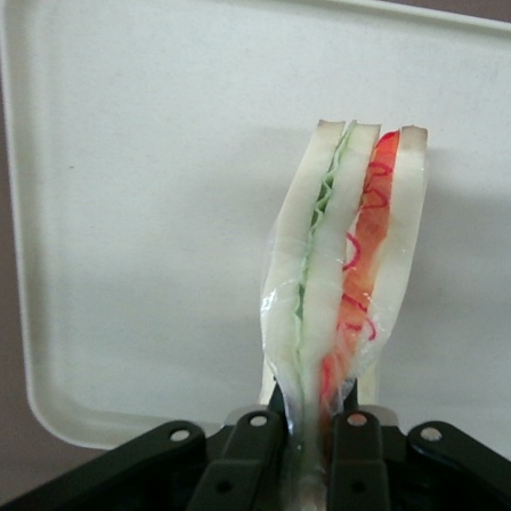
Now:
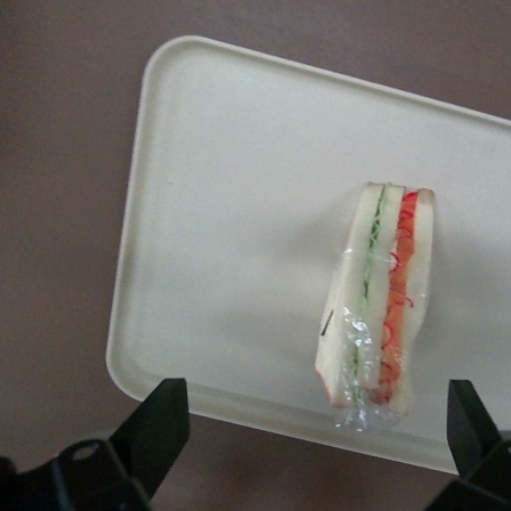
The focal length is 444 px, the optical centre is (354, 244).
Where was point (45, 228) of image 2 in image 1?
out of view
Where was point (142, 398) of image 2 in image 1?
[88, 444]
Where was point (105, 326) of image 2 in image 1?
[24, 360]
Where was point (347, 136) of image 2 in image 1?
[296, 74]
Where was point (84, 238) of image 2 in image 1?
out of view
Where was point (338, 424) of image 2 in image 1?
hidden
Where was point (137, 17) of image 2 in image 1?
out of view
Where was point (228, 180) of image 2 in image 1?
[146, 154]
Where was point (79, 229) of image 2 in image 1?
out of view
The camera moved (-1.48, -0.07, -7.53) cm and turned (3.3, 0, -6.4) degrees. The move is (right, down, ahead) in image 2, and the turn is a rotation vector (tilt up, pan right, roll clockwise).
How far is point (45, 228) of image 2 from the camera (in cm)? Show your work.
In image 1: out of view, so can't triangulate
Depth by eye: about 31.5 cm
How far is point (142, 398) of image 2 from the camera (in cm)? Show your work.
In image 1: (88, 444)
Lens distortion: small
Corrected for the turn = (88, 444) rotated by (-3.3, 0, 6.4) degrees = (58, 443)
Shift in x = 58 - 142 = -84 px
Pixels from centre = 58 - 354 = -296 px
Depth = (focal length * move right - pixels from centre * move ahead) / shift = (444 * (-1.48) - (-296) * (-7.53)) / (-84) = (-657.12 - 2228.88) / (-84) = -2886 / (-84) = 34.4 cm
